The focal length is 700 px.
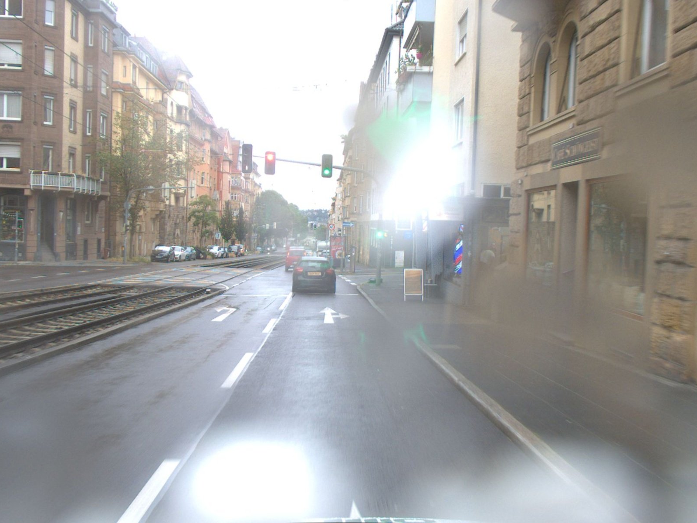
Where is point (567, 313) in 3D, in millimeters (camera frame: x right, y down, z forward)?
(4053, 913, 13050)

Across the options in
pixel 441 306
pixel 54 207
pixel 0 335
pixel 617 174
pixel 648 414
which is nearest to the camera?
pixel 648 414

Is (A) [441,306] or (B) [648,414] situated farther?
(A) [441,306]

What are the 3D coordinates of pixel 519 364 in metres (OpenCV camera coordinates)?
(2.40, 1.37, 9.87)

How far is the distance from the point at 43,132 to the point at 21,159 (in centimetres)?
238

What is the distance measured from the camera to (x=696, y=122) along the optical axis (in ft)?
28.1

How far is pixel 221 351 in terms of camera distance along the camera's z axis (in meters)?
11.6

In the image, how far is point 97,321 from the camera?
16997 mm

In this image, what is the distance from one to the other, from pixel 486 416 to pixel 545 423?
739mm

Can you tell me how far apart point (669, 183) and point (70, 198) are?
47026 millimetres

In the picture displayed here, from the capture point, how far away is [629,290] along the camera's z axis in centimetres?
1049

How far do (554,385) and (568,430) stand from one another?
2244mm

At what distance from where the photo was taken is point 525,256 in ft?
50.6

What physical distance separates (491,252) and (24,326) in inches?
567

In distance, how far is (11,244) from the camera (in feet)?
159

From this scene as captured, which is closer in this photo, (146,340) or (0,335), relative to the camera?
(146,340)

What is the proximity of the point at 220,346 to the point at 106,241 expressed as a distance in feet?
180

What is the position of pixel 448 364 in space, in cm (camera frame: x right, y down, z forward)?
(139, 136, 979)

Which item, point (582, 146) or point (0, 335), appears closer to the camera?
point (582, 146)

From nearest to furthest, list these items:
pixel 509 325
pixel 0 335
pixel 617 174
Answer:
pixel 617 174, pixel 0 335, pixel 509 325

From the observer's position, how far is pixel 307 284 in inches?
1091

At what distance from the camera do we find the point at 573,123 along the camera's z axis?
505 inches

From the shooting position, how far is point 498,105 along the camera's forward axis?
71.1 ft
